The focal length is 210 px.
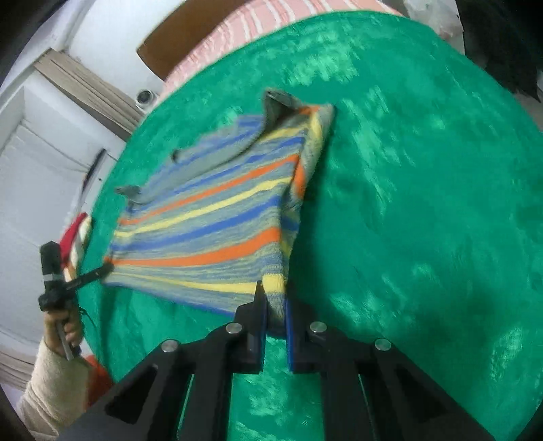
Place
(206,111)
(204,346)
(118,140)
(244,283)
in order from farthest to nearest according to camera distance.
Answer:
(118,140), (206,111), (244,283), (204,346)

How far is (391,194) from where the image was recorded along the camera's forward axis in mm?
141

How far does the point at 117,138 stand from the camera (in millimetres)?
1841

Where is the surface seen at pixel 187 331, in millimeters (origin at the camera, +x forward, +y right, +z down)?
(178, -87, 101)

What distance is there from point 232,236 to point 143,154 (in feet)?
1.897

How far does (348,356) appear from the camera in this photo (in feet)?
0.198

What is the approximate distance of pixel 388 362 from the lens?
54 millimetres

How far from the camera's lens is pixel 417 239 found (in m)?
0.121

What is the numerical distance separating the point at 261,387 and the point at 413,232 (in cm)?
16.1

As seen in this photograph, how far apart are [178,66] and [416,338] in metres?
2.129

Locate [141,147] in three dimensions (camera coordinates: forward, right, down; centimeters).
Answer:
(61.2, -49.1, -30.8)

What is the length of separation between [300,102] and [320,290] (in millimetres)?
194

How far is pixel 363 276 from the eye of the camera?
0.131 metres

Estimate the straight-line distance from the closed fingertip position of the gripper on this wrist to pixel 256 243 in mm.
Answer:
39

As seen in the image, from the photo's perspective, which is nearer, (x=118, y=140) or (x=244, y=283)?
(x=244, y=283)

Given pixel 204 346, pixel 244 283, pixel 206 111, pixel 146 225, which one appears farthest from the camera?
pixel 206 111

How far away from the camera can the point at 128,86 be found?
1.526 m

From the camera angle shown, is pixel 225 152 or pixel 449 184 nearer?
pixel 449 184

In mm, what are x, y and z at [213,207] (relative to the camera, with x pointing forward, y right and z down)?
(205, -61, -24)

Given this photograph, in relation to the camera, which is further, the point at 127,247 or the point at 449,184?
the point at 127,247

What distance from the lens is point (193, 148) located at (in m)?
0.303

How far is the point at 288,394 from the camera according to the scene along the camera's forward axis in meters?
0.118

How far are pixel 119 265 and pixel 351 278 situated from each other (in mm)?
348

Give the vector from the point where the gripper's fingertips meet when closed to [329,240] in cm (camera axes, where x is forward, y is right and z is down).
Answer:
(2.4, 4.0, -3.0)

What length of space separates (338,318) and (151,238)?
25.2cm

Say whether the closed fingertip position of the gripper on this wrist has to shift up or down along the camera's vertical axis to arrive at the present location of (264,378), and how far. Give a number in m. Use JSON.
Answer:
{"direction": "down", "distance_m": 0.076}

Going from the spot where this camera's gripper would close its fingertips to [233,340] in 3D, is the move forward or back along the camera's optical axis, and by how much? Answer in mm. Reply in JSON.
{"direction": "back", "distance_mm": 59}
